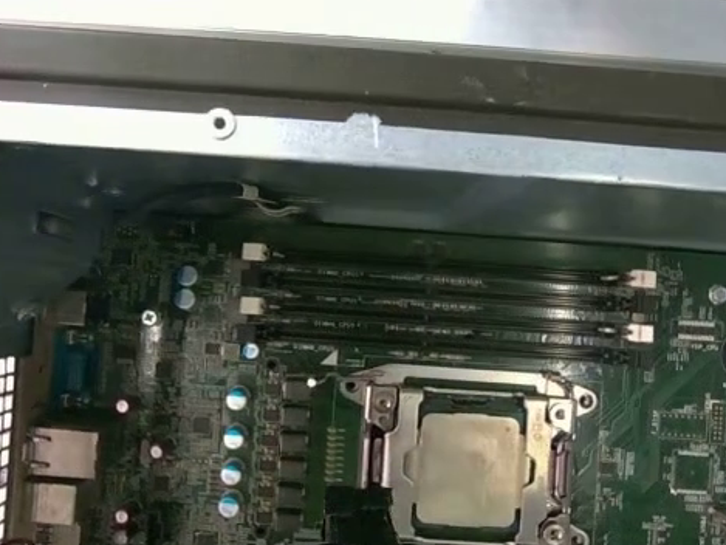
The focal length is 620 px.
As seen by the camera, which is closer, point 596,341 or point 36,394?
point 36,394

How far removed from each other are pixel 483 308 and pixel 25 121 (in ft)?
0.618

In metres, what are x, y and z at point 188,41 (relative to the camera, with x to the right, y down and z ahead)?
(-0.028, -0.036, 0.095)

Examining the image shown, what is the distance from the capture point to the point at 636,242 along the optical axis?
25.0cm

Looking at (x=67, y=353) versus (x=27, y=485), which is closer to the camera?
(x=27, y=485)

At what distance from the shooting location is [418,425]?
0.239 meters

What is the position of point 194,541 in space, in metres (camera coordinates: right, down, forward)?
(-0.067, 0.106, 0.237)

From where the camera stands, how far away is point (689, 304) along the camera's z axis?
257 mm

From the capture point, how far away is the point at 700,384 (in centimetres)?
25.5

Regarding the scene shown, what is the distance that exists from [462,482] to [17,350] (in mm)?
169

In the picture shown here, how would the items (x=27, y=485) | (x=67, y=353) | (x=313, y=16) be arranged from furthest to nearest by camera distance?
1. (x=313, y=16)
2. (x=67, y=353)
3. (x=27, y=485)

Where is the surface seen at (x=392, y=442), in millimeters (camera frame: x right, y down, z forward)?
(11, 65, 238)

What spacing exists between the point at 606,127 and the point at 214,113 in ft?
0.206

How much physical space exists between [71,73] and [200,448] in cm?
17.8

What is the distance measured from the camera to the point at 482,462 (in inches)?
9.40

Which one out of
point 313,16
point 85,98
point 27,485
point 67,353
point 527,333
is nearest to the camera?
point 85,98

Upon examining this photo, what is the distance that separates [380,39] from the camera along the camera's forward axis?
276mm

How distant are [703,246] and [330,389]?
155mm

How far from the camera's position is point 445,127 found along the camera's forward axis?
0.099 m

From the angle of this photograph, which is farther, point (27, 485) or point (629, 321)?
point (629, 321)

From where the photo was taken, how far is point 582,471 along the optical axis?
0.822ft

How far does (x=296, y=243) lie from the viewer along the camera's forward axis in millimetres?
245

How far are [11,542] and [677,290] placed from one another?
267 millimetres
